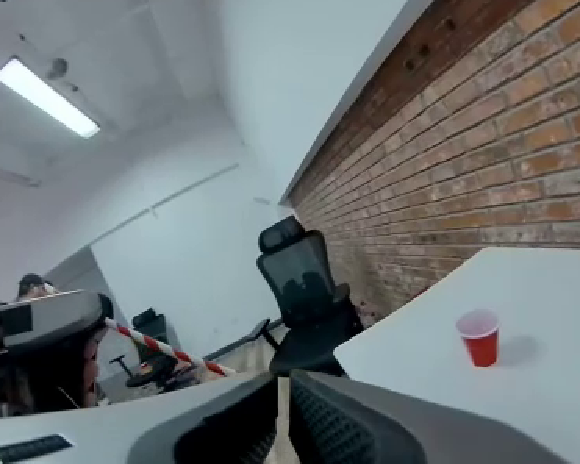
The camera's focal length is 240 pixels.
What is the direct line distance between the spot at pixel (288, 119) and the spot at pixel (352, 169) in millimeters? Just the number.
507
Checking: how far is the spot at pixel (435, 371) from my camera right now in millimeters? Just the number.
350
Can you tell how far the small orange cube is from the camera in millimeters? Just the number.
No small orange cube visible
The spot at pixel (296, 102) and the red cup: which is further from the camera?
spot at pixel (296, 102)
